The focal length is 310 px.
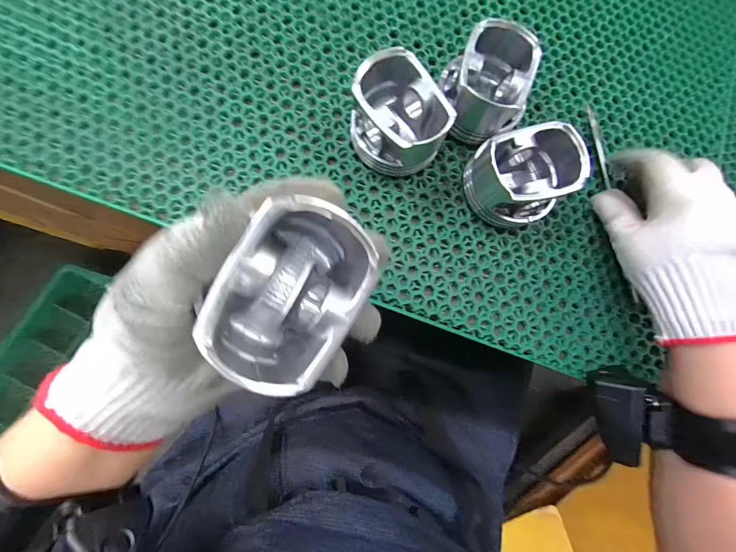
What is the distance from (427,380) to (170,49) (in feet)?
1.451

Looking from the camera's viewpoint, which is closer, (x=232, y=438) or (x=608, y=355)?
(x=608, y=355)

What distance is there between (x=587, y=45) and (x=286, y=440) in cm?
47.9

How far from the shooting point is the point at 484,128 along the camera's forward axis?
0.844 ft

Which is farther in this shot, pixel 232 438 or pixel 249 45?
pixel 232 438

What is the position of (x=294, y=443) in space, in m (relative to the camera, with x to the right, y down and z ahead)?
(-0.071, 0.161, 0.300)

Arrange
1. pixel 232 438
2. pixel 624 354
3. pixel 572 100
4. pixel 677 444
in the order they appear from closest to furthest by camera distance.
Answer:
pixel 677 444 < pixel 624 354 < pixel 572 100 < pixel 232 438

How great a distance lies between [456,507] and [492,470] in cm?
10.2

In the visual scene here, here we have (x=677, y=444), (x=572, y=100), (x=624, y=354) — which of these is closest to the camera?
(x=677, y=444)

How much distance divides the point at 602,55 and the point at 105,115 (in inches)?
17.43

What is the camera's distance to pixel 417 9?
0.943ft

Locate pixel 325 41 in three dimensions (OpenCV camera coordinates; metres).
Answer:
(-0.037, -0.204, 0.272)

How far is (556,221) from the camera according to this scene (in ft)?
0.898

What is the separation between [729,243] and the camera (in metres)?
0.200

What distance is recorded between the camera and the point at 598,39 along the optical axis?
0.303 m

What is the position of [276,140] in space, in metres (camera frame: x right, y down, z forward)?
(-0.075, -0.112, 0.259)

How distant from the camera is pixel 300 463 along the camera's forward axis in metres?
0.284

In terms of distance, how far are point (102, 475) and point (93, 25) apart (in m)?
0.329

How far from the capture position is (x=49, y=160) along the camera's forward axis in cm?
23.5

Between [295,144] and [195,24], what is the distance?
0.428ft

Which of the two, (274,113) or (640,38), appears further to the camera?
(640,38)

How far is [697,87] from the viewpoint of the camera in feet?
1.016

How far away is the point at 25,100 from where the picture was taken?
23.9 centimetres
